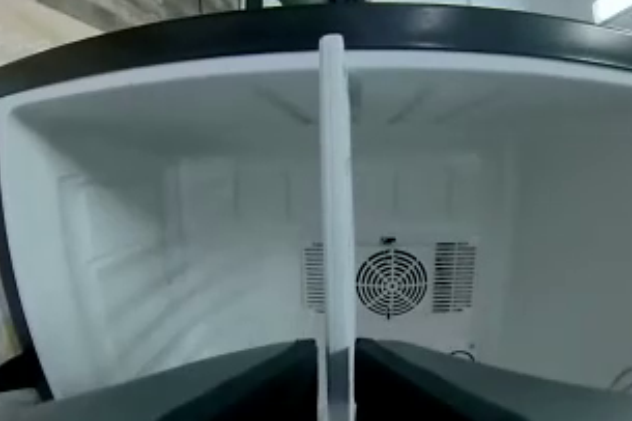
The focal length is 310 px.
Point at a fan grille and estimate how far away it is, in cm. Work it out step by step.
Position in the image: (392, 278)
Opposite edges: (367, 307), (417, 257)
Apparent size = sqrt((417 - 367)^2 + (307 - 257)^2) = 71 px
True size: about 8.2 cm
Depth = focal length * true size / apparent size = 310 * 8.2 / 71 = 35.8 cm
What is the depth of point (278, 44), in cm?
12.6
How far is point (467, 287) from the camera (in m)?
0.343
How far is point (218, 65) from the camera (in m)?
0.128
